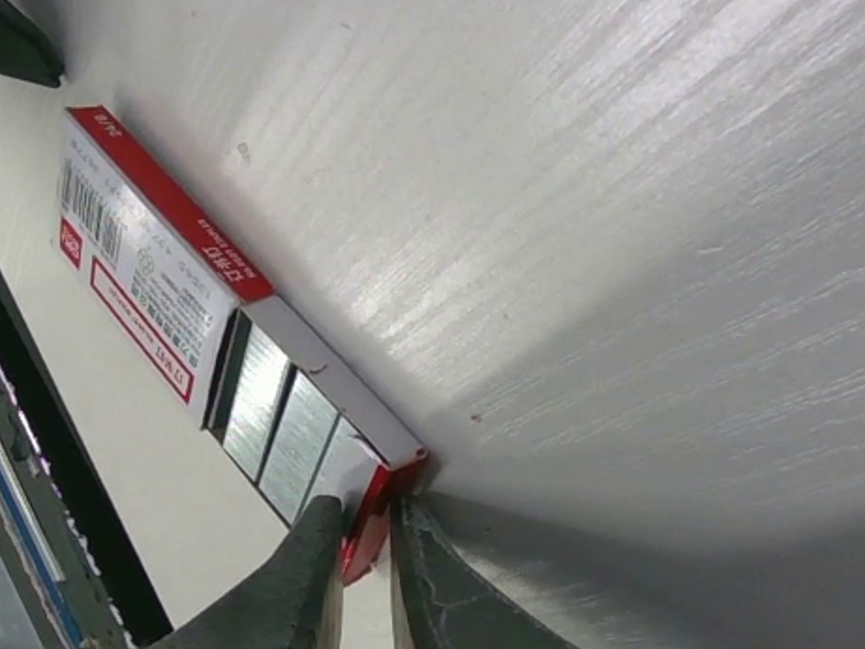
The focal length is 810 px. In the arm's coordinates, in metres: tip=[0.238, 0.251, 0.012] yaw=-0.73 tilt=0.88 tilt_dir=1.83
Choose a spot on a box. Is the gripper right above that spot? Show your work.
Box: at (314, 437)
Spot straight below the gripper: (364, 508)
Offset right in the picture ~ -0.012 m
Offset up in the picture ~ 0.011 m
Picture right, in the arm's axes = (cos(yaw), sin(yaw)) = (cos(-0.73), sin(-0.73)) = (0.745, -0.667)
Picture up, in the arm's axes = (-sin(yaw), cos(yaw)) = (0.667, 0.745)
Move = offset right * picture right + offset up * picture up = -0.012 * (0.745, -0.667) + 0.011 * (0.667, 0.745) = (-0.002, 0.016) m
Goal = tip + move = (0.238, 0.251) + (-0.002, 0.016) = (0.236, 0.267) m
Distance to move = sqrt((-0.002)**2 + 0.016**2) = 0.016 m
Lined up (within 0.02 m)? 0.016 < 0.02, so yes
